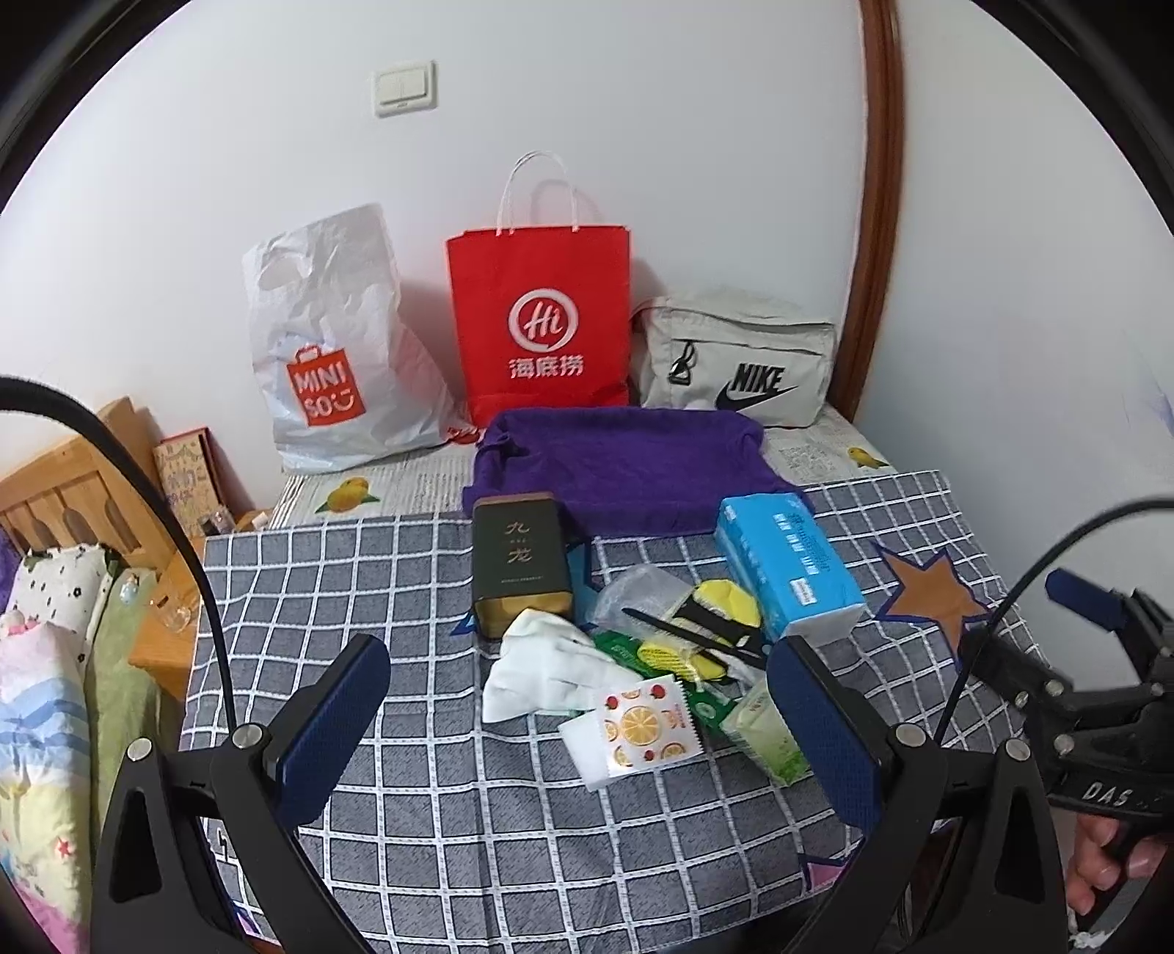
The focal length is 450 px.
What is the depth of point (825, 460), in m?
0.585
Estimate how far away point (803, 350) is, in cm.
60.3
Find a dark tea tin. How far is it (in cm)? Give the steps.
Pixel: (519, 566)
Edge pixels: (471, 572), (567, 559)
Size in pixels = sqrt((567 - 471)^2 + (572 - 559)^2) = 97 px
Real size ≈ 7.7 cm
Depth = focal length * real size / size in pixels = 450 * 7.7 / 97 = 35.7 cm
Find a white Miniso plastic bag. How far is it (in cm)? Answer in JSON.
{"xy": [331, 346], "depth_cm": 41.9}
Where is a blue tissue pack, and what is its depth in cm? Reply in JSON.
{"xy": [789, 562], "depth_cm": 35.8}
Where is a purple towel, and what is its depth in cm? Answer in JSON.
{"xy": [624, 463], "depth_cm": 55.5}
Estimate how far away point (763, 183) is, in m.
0.556
